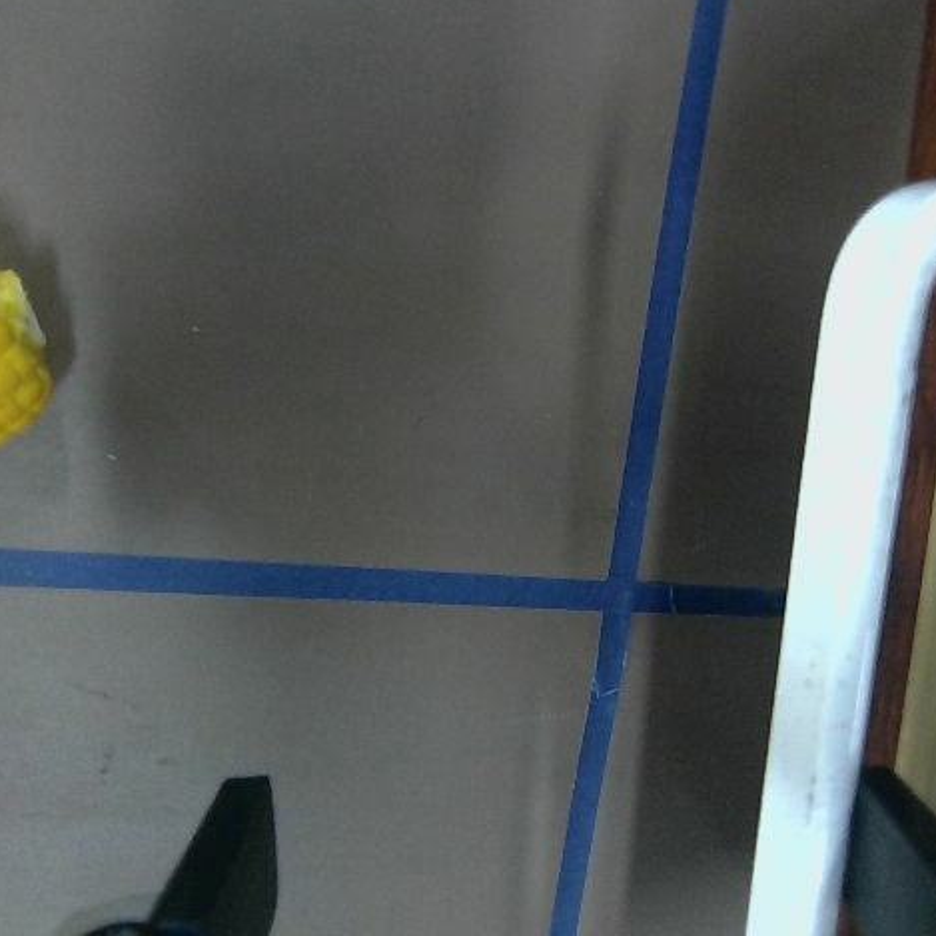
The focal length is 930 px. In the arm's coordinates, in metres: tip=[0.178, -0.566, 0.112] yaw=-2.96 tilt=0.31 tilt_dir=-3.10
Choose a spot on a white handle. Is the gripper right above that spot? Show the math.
White handle: at (895, 252)
Spot straight below the gripper: (400, 601)
Error right in the picture ≈ 0.046 m
Error up in the picture ≈ 0.090 m
Picture right, in the arm's axes = (cos(yaw), sin(yaw)) = (cos(-2.96), sin(-2.96)) = (-0.984, -0.181)
Picture up, in the arm's axes = (-sin(yaw), cos(yaw)) = (0.181, -0.984)
Move = error right × picture right + error up × picture up = 0.046 × (-0.984, -0.181) + 0.090 × (0.181, -0.984) = (-0.029, -0.097) m
New position = tip + move = (0.178, -0.566) + (-0.029, -0.097) = (0.149, -0.663) m
Distance to move = √((-0.029)² + (-0.097)²) = 0.101 m
Lined up (within 0.02 m)? 0.101 ≥ 0.02, so no
